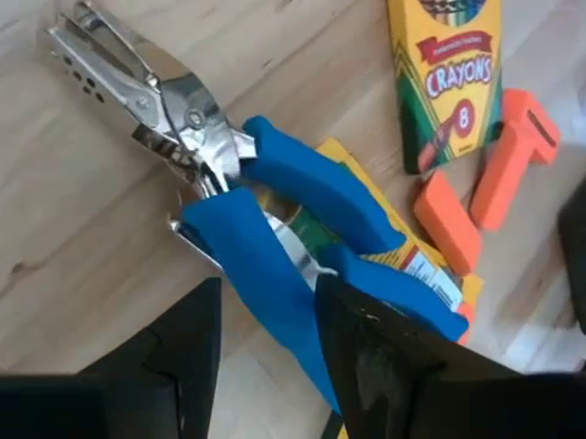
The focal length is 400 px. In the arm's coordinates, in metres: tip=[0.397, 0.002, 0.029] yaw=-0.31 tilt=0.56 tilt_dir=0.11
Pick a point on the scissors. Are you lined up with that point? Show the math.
Scissors: pixel (247, 209)
Going straight down, the gripper lands at: (262, 287)
Gap right in the picture ≈ -0.004 m
Gap up in the picture ≈ 0.022 m
Picture right, in the arm's axes = (cos(yaw), sin(yaw)) = (cos(-0.31), sin(-0.31)) = (0.952, -0.305)
Picture up, in the arm's axes = (-sin(yaw), cos(yaw)) = (0.305, 0.952)
Move = gap right × picture right + gap up × picture up = -0.004 × (0.952, -0.305) + 0.022 × (0.305, 0.952) = (0.003, 0.022) m
New position = tip + move = (0.397, 0.002) + (0.003, 0.022) = (0.400, 0.024) m
Length of the move = √(0.003² + 0.022²) = 0.022 m
Lined up (within 0.02 m)? 0.022 ≥ 0.02, so no
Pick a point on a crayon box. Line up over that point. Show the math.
Crayon box: pixel (449, 73)
Going straight down, the gripper lands at: (262, 287)
Gap right in the picture ≈ 0.116 m
Gap up in the picture ≈ 0.077 m
Picture right, in the arm's axes = (cos(yaw), sin(yaw)) = (cos(-0.31), sin(-0.31)) = (0.952, -0.305)
Picture up, in the arm's axes = (-sin(yaw), cos(yaw)) = (0.305, 0.952)
Move = gap right × picture right + gap up × picture up = 0.116 × (0.952, -0.305) + 0.077 × (0.305, 0.952) = (0.134, 0.038) m
New position = tip + move = (0.397, 0.002) + (0.134, 0.038) = (0.531, 0.040) m
Length of the move = √(0.134² + 0.038²) = 0.139 m
Lined up before the move (within 0.02 m)? 0.139 ≥ 0.02, so no
